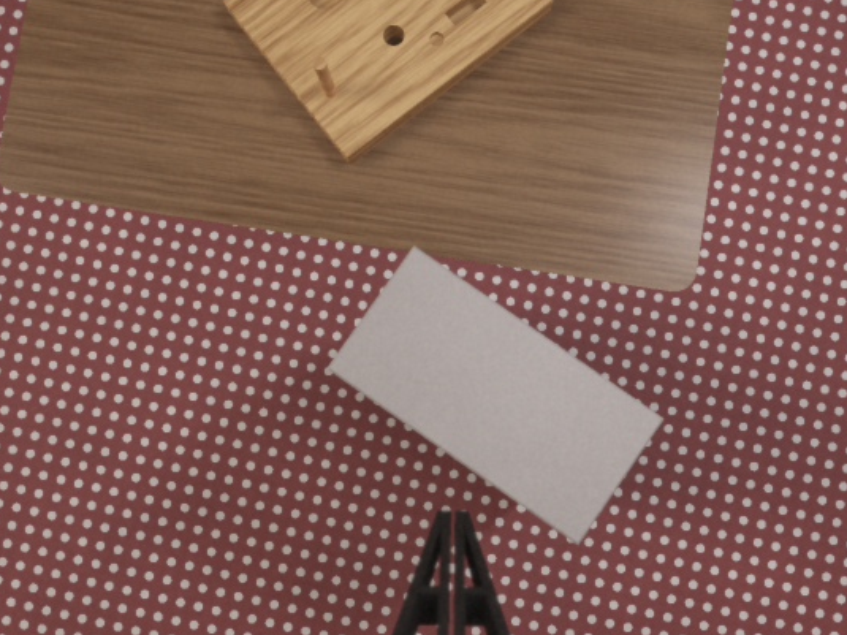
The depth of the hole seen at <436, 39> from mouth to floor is 3 mm.
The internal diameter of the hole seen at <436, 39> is 8 mm.
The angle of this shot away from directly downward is 7 degrees.
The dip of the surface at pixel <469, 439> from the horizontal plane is 0 degrees.
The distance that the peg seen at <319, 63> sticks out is 31 mm.
